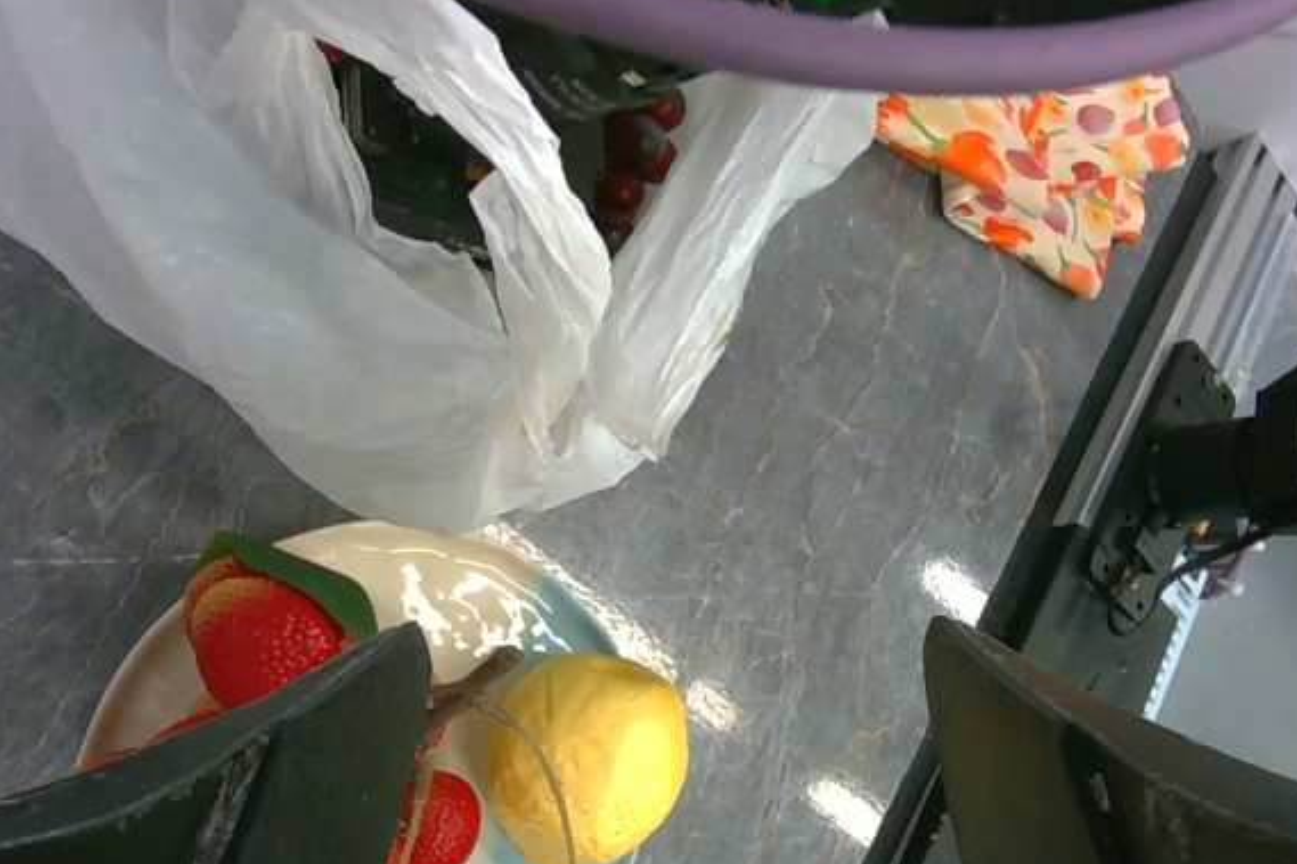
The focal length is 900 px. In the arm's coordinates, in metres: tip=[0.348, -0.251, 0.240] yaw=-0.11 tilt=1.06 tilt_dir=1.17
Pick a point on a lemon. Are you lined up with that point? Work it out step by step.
Lemon: pixel (607, 721)
Where the gripper would land if it went straight down: (418, 634)
Error right in the image ≈ 0.052 m
Error up in the image ≈ -0.030 m
Image right, in the arm's axes = (cos(yaw), sin(yaw)) = (cos(-0.11), sin(-0.11)) = (0.994, -0.110)
Image up, in the arm's axes = (-sin(yaw), cos(yaw)) = (0.110, 0.994)
Move = error right * image right + error up * image up = 0.052 * (0.994, -0.110) + (-0.030) * (0.110, 0.994) = (0.048, -0.036) m
Target = tip + move = (0.348, -0.251) + (0.048, -0.036) = (0.396, -0.287) m
Distance to move = sqrt(0.048^2 + (-0.036)^2) = 0.060 m
Lined up (within 0.02 m)? 0.060 >= 0.02, so no
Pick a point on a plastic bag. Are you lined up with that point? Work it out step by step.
Plastic bag: pixel (147, 128)
Where the gripper would land if it went straight down: (418, 634)
Error right in the image ≈ -0.091 m
Error up in the image ≈ 0.120 m
Image right, in the arm's axes = (cos(yaw), sin(yaw)) = (cos(-0.11), sin(-0.11)) = (0.994, -0.110)
Image up, in the arm's axes = (-sin(yaw), cos(yaw)) = (0.110, 0.994)
Move = error right * image right + error up * image up = -0.091 * (0.994, -0.110) + 0.120 * (0.110, 0.994) = (-0.077, 0.129) m
Target = tip + move = (0.348, -0.251) + (-0.077, 0.129) = (0.271, -0.122) m
Distance to move = sqrt((-0.077)^2 + 0.129^2) = 0.150 m
Lined up (within 0.02 m)? 0.150 >= 0.02, so no
